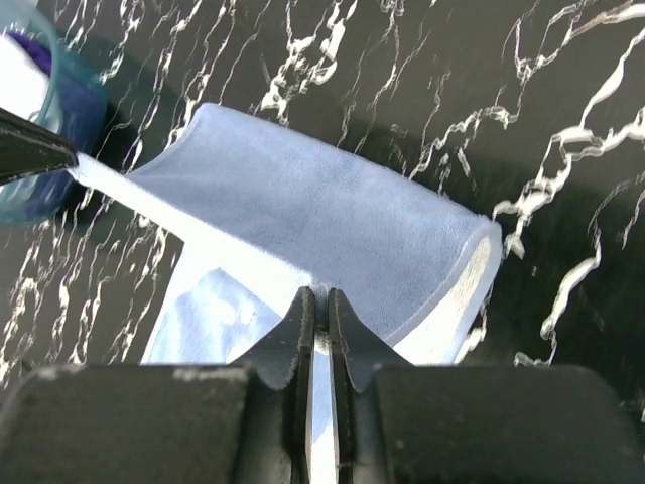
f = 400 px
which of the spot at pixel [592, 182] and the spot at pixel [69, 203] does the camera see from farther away the spot at pixel [69, 203]
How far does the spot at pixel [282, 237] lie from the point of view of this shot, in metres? ~0.258 m
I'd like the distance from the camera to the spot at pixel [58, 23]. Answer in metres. ~0.529 m
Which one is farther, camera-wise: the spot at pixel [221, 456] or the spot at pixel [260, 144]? the spot at pixel [260, 144]
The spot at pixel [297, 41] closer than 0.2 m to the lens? no
